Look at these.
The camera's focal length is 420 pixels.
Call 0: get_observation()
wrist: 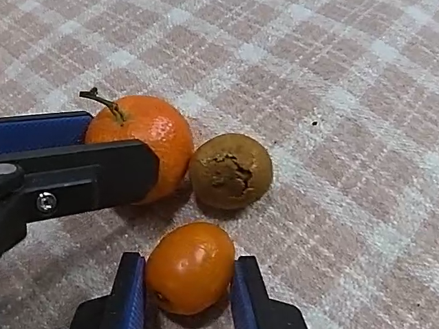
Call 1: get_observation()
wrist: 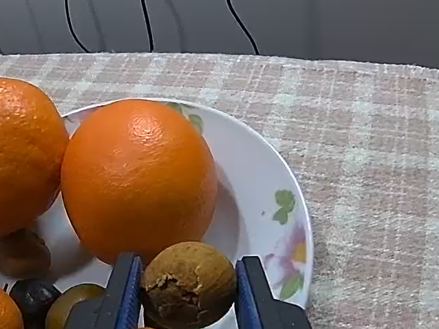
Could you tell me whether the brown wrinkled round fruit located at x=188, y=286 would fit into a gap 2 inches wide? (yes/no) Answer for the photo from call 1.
Yes.
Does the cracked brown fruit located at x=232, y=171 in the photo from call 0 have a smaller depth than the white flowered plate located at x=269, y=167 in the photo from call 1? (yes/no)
Yes.
